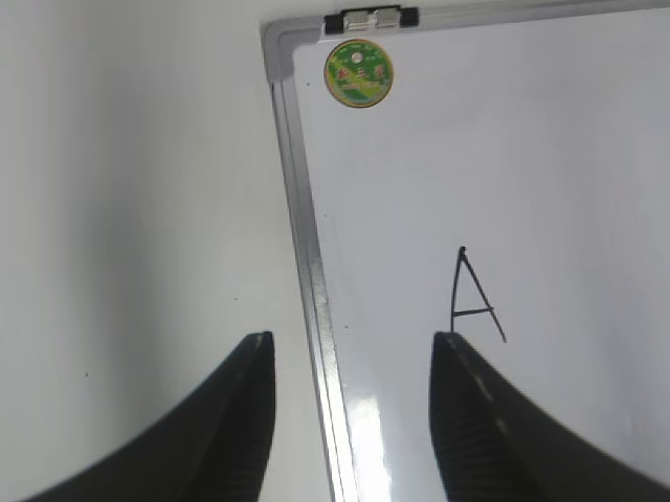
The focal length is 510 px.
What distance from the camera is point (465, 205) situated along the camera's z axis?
1.371 ft

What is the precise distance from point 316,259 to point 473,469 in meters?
0.312

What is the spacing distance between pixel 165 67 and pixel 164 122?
0.044m

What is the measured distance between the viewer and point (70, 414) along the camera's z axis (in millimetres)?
364

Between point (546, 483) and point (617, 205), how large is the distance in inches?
17.00

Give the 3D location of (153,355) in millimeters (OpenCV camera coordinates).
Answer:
(-132, 88, 376)

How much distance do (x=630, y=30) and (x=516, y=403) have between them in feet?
1.587

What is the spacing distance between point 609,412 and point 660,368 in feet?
0.189

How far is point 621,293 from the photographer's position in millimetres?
428

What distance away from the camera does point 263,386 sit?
10.4 centimetres

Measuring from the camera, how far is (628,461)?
41.1 cm

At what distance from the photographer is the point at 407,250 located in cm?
40.7

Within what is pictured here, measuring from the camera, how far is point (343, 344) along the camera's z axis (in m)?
0.391

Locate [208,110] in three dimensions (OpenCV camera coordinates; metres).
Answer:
(-0.098, -0.096, 0.402)

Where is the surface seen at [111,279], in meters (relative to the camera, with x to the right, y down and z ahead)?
(-0.163, 0.033, 0.378)

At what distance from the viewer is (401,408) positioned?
391 mm

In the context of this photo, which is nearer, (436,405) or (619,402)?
(436,405)

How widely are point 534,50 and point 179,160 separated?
12.17 inches

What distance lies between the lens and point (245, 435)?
0.298ft

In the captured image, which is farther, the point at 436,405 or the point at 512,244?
the point at 512,244

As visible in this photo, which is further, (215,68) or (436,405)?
(215,68)
